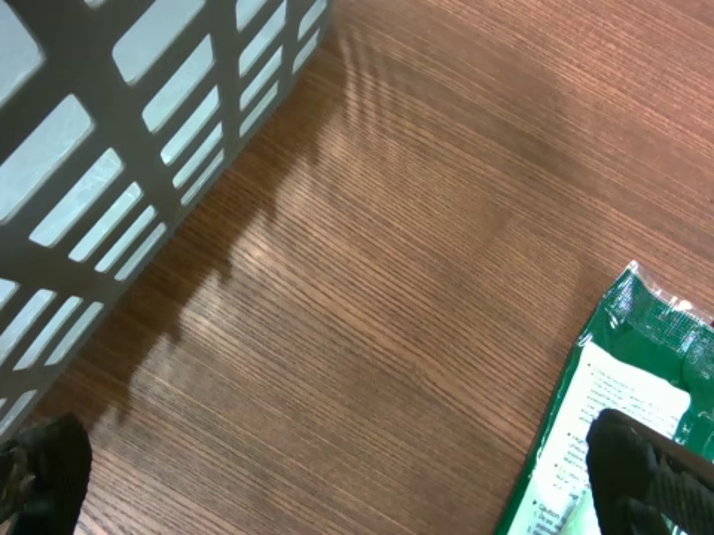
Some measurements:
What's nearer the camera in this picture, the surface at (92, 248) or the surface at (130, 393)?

The surface at (92, 248) is nearer.

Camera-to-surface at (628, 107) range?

It's roughly 0.277 meters from the lens.

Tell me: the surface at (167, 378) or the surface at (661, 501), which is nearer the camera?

It looks like the surface at (661, 501) is nearer.

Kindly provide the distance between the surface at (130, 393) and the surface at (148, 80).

Best guess: 0.156 meters.

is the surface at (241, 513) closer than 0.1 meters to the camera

No.

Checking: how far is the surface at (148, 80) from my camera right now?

Approximately 0.102 meters.

